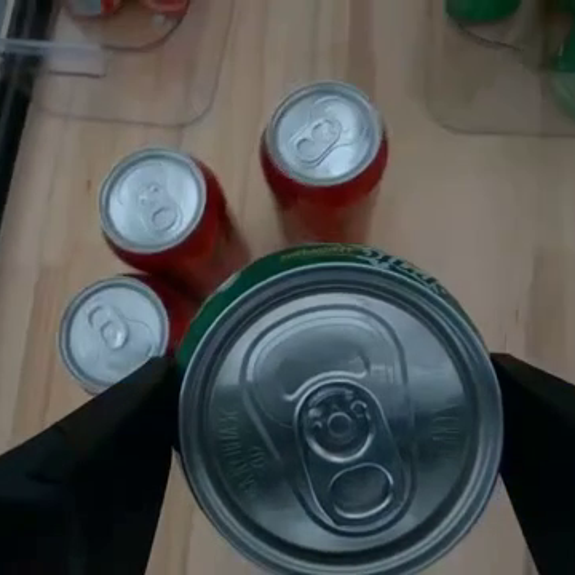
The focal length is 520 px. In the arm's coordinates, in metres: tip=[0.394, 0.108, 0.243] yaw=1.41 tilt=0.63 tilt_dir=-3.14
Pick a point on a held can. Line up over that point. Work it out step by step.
Held can: at (339, 419)
Spot straight below the gripper: (318, 382)
Error right in the picture ≈ 0.003 m
Error up in the picture ≈ -0.009 m
Picture right, in the arm's axes = (cos(yaw), sin(yaw)) = (cos(1.41), sin(1.41)) = (0.160, 0.987)
Picture up, in the arm's axes = (-sin(yaw), cos(yaw)) = (-0.987, 0.160)
Move = error right * picture right + error up * picture up = 0.003 * (0.160, 0.987) + (-0.009) * (-0.987, 0.160) = (0.009, 0.002) m
Goal = tip + move = (0.394, 0.108) + (0.009, 0.002) = (0.403, 0.110) m
Length of the move = sqrt(0.009^2 + 0.002^2) = 0.009 m
Lined up before the move (within 0.02 m)? 0.009 < 0.02, so yes
